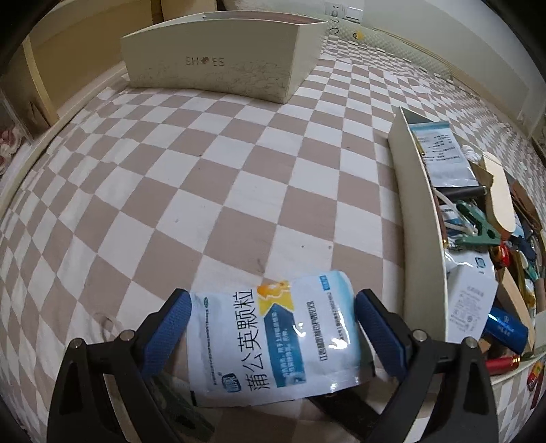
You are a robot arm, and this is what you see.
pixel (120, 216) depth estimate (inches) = 5
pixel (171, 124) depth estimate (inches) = 7
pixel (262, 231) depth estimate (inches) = 5
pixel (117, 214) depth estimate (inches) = 5
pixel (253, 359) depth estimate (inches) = 4
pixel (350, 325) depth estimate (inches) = 4
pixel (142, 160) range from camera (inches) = 6
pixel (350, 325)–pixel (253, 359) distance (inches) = 2
